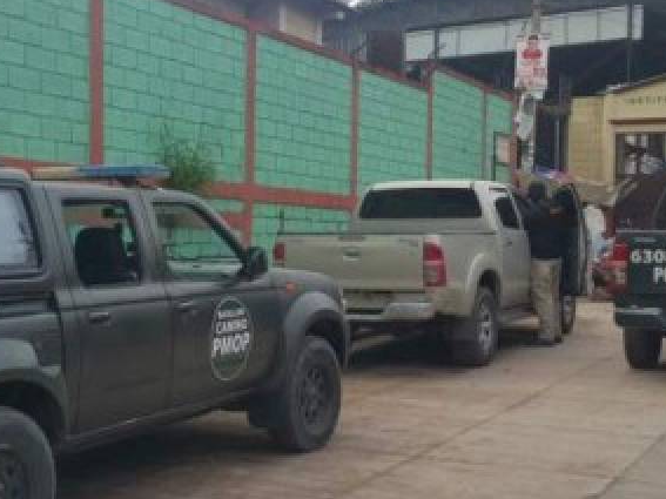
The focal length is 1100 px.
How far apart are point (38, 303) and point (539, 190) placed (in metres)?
9.50

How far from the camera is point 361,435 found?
25.7 ft

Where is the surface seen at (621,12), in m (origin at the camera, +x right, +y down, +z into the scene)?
(8.16, -6.72, 31.72)

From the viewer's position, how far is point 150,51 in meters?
11.6

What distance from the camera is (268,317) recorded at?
6.66 meters

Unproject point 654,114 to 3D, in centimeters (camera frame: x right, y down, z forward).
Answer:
(853, -359, 2977)

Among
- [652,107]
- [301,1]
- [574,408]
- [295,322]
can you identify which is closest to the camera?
[295,322]

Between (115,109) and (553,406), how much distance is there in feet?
17.2

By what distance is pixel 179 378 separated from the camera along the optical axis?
5.85 meters

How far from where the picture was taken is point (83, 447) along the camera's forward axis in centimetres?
521

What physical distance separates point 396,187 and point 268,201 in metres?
2.11

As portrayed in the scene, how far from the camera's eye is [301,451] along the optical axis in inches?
280

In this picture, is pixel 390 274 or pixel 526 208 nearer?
pixel 390 274

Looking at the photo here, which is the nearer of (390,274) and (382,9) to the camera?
(390,274)

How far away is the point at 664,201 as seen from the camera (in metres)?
11.3

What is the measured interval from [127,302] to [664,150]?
29.3m

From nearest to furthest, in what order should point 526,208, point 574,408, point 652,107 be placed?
point 574,408, point 526,208, point 652,107

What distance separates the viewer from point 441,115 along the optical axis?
19.0 meters

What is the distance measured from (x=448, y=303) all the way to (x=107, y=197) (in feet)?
18.0

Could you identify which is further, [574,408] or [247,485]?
[574,408]

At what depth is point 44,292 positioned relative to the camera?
495 cm

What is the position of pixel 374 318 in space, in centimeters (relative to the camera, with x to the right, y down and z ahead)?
(39, 66, 1052)

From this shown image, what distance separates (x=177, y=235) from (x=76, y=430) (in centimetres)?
167
